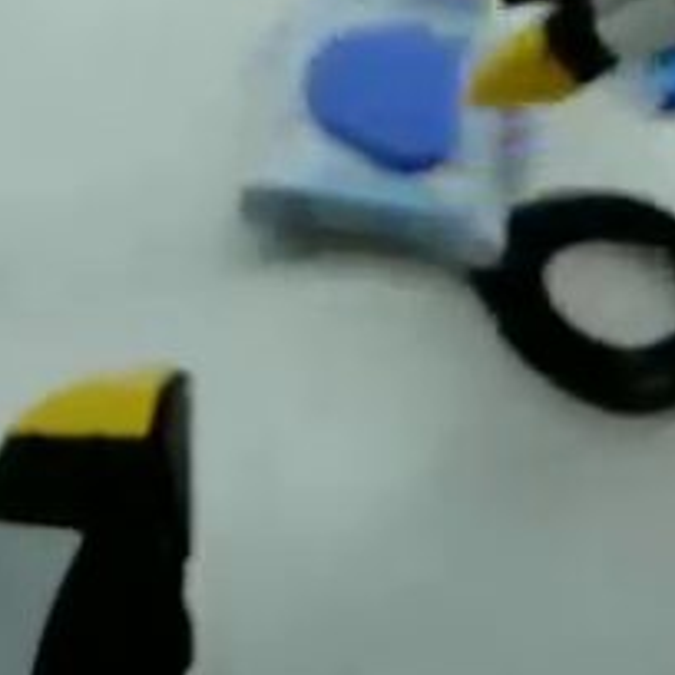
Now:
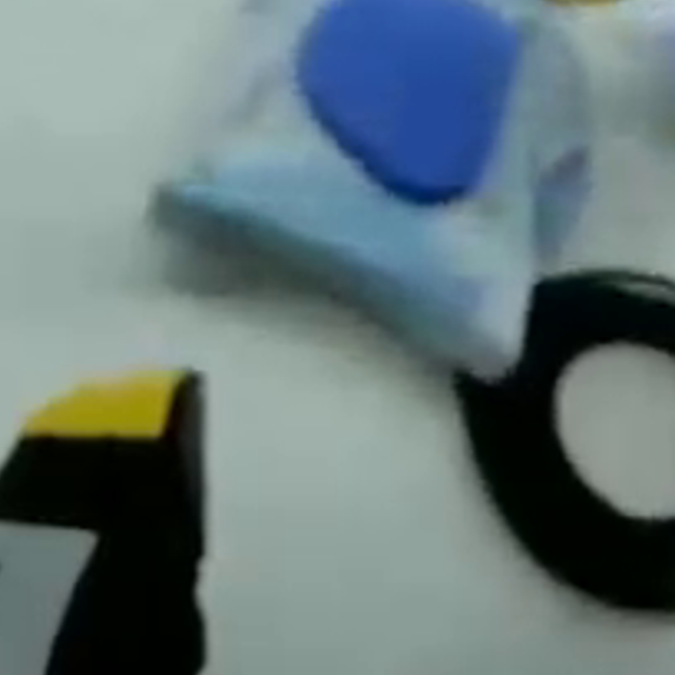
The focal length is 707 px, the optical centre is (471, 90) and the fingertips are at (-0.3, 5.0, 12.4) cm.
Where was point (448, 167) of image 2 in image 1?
[432, 143]
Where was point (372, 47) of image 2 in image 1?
[356, 73]
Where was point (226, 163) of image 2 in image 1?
[280, 171]
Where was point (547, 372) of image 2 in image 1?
[534, 264]
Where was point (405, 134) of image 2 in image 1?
[395, 127]
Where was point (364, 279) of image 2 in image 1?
[400, 225]
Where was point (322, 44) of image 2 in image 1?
[319, 77]
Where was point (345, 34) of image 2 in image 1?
[334, 67]
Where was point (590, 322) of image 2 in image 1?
[562, 230]
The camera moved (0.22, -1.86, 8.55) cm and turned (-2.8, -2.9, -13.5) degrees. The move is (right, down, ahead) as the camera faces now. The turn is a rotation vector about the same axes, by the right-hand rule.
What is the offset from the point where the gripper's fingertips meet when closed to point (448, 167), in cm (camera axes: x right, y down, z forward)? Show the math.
In image 1: (432, 143)
Lens distortion: small
With the camera's turn undone = (432, 143) rotated by (2.8, 2.9, 13.5) degrees = (460, 102)
Shift in y = 102 - 167 = -65 px
Pixels from centre = 102 - 90 = 12 px
Depth = (focal length * move down - pixels from centre * move ahead) / shift = (707 * (-1.86) - 12 * 8.55) / (-65) = (-1315.02 - 102.6) / (-65) = -1417.62 / (-65) = 21.8 cm
Right of the camera = (x - centre x) * depth / focal length = (448 - 471) * 21.8 / 707 = -0.7 cm
Down from the camera = (y - centre y) * depth / focal length = (167 - 90) * 21.8 / 707 = 2.4 cm
From the fingertips = (right, down, depth) - fingertips = (-0.7, 2.4, 21.8) - (-0.3, 5.0, 12.4) = (-0.4, -2.6, 9.4) cm
Would closing now pinch that exact spot? no
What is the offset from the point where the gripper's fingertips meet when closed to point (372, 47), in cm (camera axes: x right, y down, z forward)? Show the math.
In image 1: (356, 73)
Lens distortion: small
With the camera's turn undone = (356, 73) rotated by (2.8, 2.9, 13.5) degrees = (403, 17)
Shift in x = 403 - 372 = 31 px
Pixels from centre = 403 - 471 = -68 px
Depth = (focal length * move right - pixels from centre * move ahead) / shift = (707 * 0.22 - (-68) * 8.55) / 31 = (155.54 - (-581.4)) / 31 = 736.94 / 31 = 23.8 cm
Right of the camera = (x - centre x) * depth / focal length = (372 - 471) * 23.8 / 707 = -3.3 cm
Down from the camera = (y - centre y) * depth / focal length = (47 - 90) * 23.8 / 707 = -1.4 cm
From the fingertips = (right, down, depth) - fingertips = (-3.3, -1.4, 23.8) - (-0.3, 5.0, 12.4) = (-3.0, -6.4, 11.4) cm
Would closing now pinch that exact spot? no
